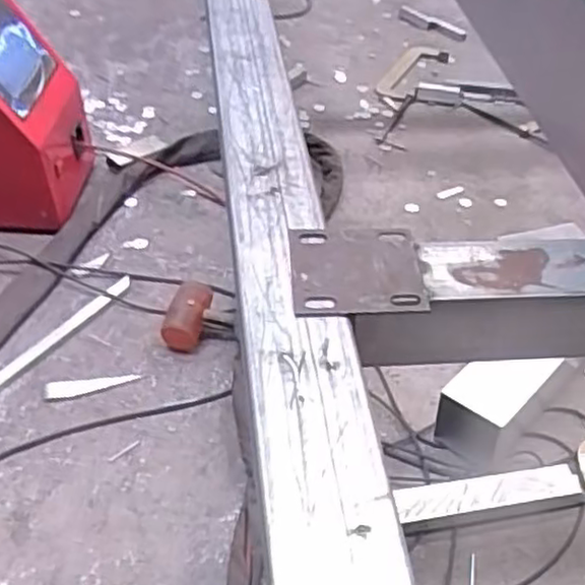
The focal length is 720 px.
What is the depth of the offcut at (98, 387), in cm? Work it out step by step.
Edge pixels: (44, 388), (140, 379)
Real size ≈ 14.5 cm
Size in pixels = sqrt((140 - 44)^2 + (388 - 379)^2) = 96 px
Depth = focal length * real size / size in pixels = 720 * 14.5 / 96 = 108.8 cm
